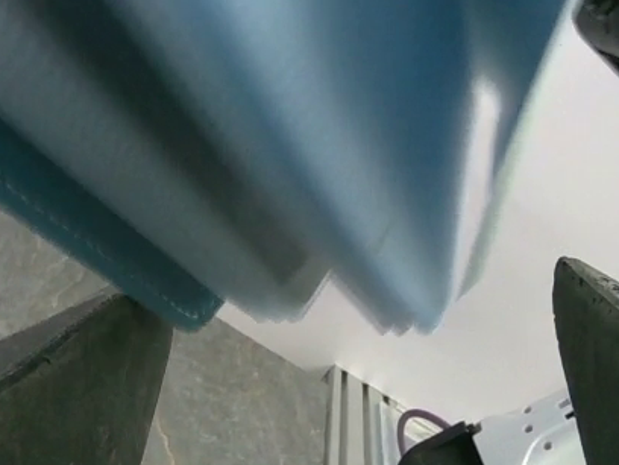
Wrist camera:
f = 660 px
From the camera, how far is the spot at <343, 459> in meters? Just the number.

0.634

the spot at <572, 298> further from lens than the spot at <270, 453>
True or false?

False.

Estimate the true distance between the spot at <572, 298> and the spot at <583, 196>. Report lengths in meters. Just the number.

0.616

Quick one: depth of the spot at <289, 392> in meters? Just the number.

0.671

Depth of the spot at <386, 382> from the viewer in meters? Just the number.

0.785

